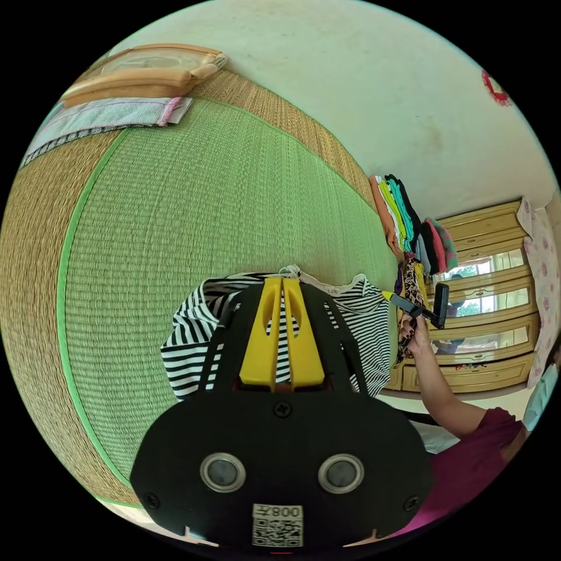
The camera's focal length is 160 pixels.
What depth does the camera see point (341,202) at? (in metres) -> 0.482 m
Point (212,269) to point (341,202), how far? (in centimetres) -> 47.2 cm
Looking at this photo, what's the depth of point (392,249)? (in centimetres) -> 85.5 cm
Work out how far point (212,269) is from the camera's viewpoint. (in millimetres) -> 206 mm
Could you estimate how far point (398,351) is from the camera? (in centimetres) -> 72.4 cm
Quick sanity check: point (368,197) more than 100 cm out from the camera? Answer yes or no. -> no
